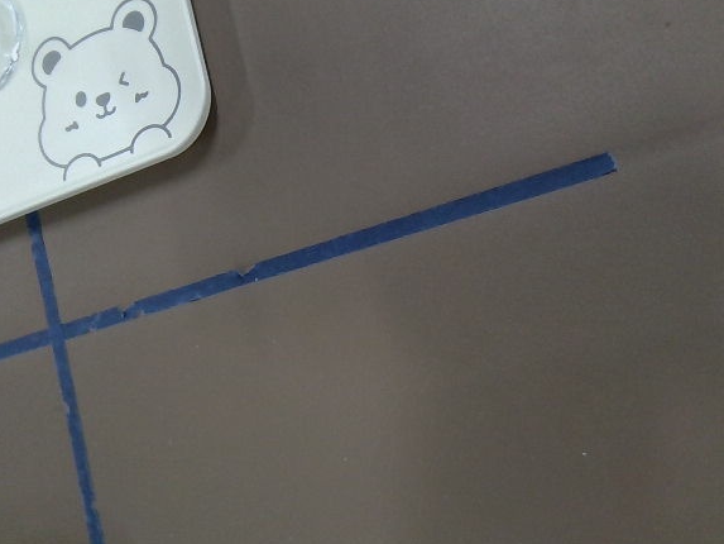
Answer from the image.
Prompt: Need depth of the spot at x=153, y=267 from the camera.
Options: 34 centimeters | 17 centimeters
Response: 34 centimeters

Prompt: Which is farther away in this picture, the spot at x=77, y=199 or the spot at x=445, y=47?
Options: the spot at x=77, y=199 | the spot at x=445, y=47
Response: the spot at x=77, y=199

Prompt: Tell me the distance from the viewpoint to the spot at x=140, y=476.
Options: 116 centimeters | 62 centimeters | 33 centimeters | 215 centimeters
Response: 33 centimeters

